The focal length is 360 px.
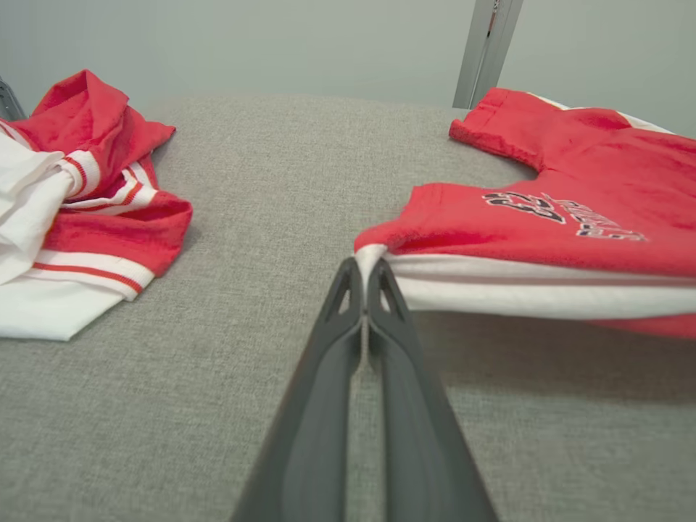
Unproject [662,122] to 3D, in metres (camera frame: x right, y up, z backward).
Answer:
(0.595, 0.263, -0.632)

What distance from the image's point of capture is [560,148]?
0.252 meters

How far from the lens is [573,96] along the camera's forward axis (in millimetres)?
624

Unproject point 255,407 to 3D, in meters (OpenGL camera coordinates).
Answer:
(-0.037, -0.059, -0.145)

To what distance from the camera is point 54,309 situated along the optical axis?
0.539 feet

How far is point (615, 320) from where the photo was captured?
4.05 inches

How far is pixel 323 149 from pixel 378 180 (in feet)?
0.200

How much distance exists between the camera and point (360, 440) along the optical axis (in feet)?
0.441

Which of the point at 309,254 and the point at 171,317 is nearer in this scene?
the point at 171,317

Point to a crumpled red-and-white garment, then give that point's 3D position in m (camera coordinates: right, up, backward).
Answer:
[35,211], at (-0.158, 0.025, -0.175)

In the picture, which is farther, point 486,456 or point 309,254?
point 309,254

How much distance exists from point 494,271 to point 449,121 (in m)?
0.279

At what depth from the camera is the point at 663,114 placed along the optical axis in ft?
2.045

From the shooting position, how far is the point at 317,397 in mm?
64

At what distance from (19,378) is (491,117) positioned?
37.0 centimetres

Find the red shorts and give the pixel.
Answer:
(615, 217)

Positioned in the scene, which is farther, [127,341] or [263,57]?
[263,57]

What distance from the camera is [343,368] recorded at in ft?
0.235

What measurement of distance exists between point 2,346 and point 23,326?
0.015 metres
